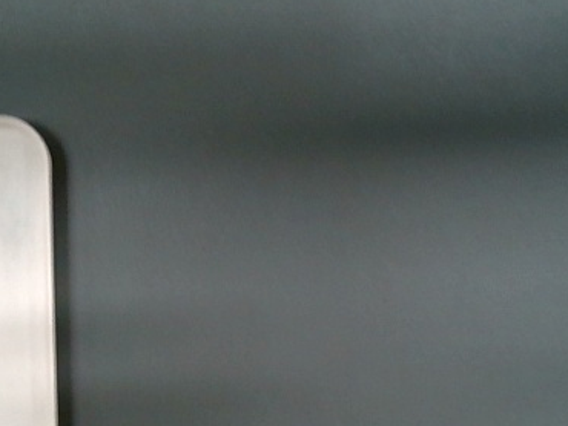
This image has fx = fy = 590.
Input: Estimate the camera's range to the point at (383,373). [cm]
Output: 45.0 centimetres
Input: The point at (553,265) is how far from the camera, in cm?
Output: 44.9 centimetres
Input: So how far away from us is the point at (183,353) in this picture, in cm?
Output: 45.0 centimetres
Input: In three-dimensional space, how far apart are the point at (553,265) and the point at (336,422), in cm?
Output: 20.4 centimetres
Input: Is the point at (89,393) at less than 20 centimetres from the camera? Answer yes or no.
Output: no
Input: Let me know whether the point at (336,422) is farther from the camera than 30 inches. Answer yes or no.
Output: no
